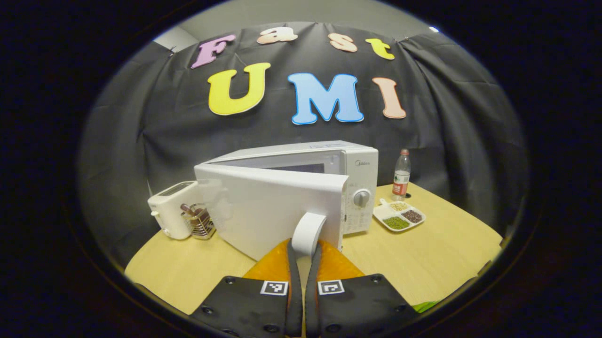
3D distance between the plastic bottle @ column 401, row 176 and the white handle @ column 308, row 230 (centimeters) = 53.3
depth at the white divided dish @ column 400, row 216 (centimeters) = 41.3
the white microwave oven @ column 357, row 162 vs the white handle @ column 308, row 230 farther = white microwave oven
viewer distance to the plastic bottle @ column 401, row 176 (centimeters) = 49.2
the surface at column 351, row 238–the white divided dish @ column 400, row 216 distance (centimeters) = 20.2
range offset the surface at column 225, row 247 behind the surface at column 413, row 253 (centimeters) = 11.1
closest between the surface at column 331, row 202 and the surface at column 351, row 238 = surface at column 331, row 202
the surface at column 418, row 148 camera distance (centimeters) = 71.6
